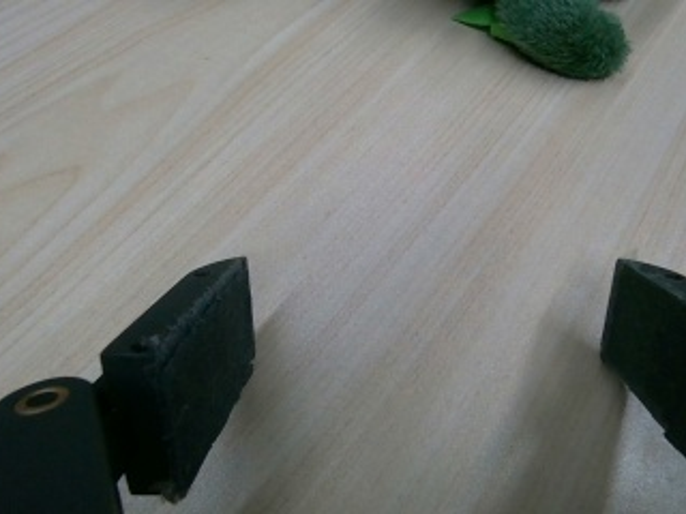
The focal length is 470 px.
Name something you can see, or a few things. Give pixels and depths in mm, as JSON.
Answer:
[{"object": "green garment", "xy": [560, 33], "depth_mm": 129}]

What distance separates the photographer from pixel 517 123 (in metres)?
0.133

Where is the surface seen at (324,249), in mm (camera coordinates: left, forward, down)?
(4, 118, -2)

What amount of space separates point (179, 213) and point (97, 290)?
1.06 inches

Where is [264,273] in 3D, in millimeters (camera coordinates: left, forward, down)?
(19, 117, 4)

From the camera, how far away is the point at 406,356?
0.341ft

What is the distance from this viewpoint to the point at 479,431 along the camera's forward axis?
9.5 cm

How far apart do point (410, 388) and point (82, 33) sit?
160mm

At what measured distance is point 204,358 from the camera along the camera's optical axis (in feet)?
0.239

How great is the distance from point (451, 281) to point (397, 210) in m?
0.024

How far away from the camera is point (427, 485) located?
91 mm

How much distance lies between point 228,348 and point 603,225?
3.78 inches

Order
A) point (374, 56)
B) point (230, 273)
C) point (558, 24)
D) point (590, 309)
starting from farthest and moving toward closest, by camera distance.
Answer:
point (374, 56)
point (558, 24)
point (590, 309)
point (230, 273)

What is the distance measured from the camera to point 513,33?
0.453ft

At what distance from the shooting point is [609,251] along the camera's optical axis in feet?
0.365

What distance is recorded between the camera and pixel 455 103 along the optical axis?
0.454 feet

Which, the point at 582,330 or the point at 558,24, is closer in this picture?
the point at 582,330

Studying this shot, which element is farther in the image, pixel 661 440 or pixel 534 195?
pixel 534 195
